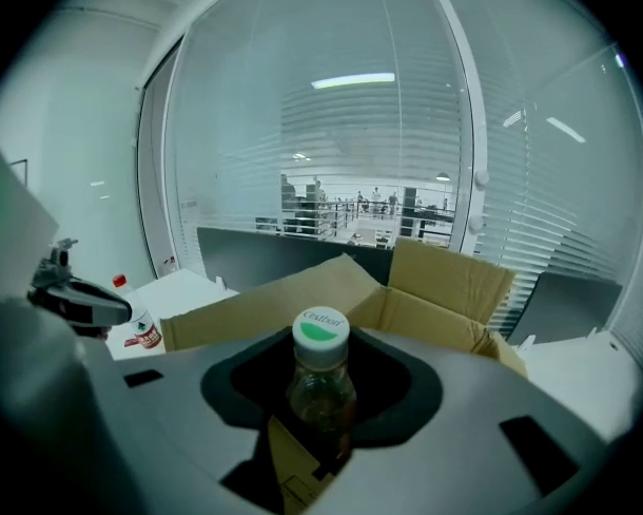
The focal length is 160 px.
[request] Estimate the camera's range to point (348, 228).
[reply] About 16.1 in.
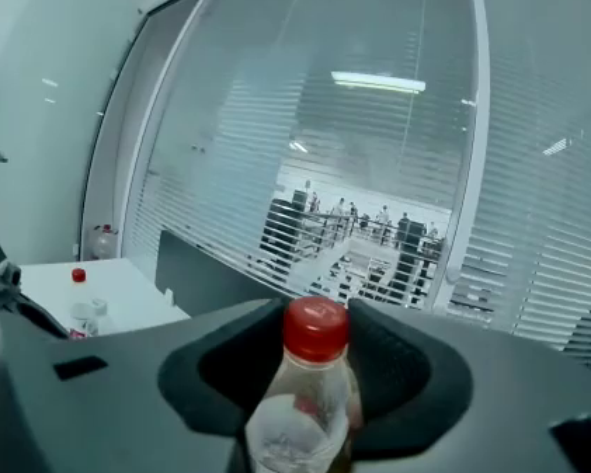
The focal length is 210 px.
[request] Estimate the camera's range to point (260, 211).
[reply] About 25.0 in.
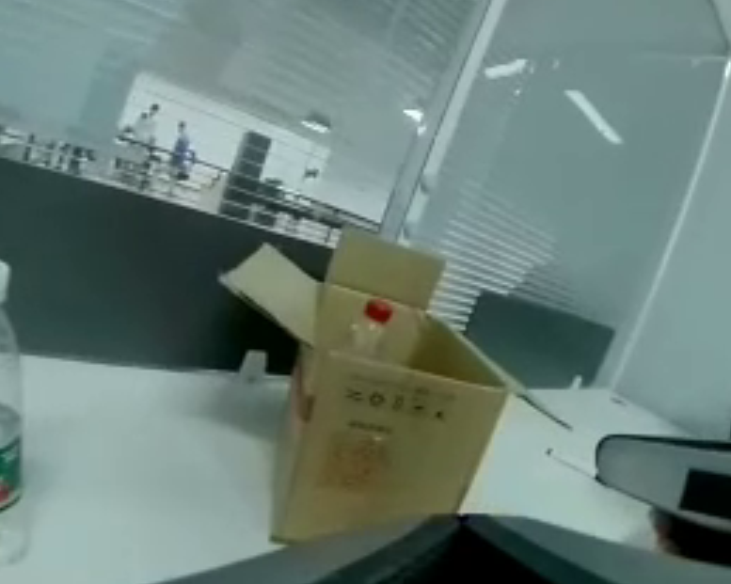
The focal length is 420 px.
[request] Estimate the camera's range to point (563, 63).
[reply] About 34.8 in.
